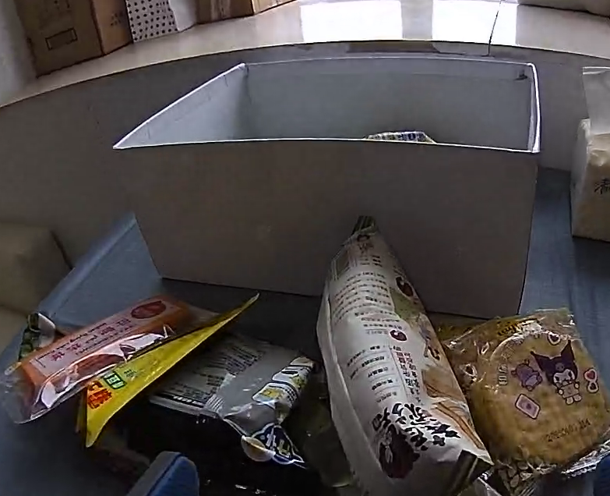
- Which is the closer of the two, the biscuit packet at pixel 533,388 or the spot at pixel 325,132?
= biscuit packet at pixel 533,388
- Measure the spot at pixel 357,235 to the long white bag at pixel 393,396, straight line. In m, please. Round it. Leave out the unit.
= 0.12
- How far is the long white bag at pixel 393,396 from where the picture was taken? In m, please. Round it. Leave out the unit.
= 0.17
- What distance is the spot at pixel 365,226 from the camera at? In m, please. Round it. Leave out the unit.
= 0.28
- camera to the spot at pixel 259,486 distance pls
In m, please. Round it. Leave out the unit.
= 0.20
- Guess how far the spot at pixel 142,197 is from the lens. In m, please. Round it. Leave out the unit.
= 0.35
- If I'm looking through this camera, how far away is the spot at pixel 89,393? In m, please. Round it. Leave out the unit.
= 0.24
